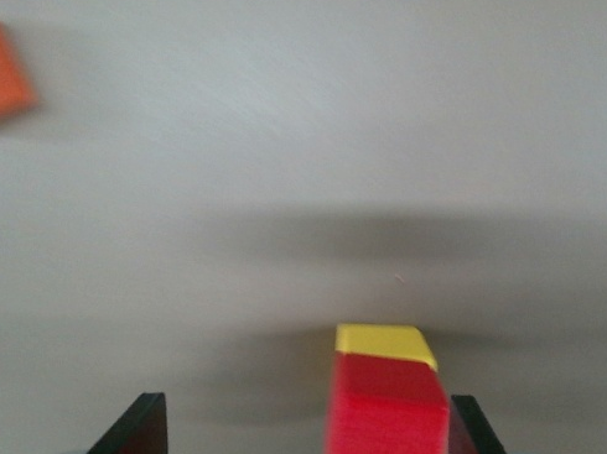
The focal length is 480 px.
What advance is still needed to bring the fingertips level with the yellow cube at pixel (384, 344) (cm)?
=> about 10.8 cm
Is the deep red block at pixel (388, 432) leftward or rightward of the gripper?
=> right
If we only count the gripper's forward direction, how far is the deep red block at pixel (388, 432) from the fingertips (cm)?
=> about 4.1 cm
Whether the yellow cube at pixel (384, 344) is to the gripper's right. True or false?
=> true
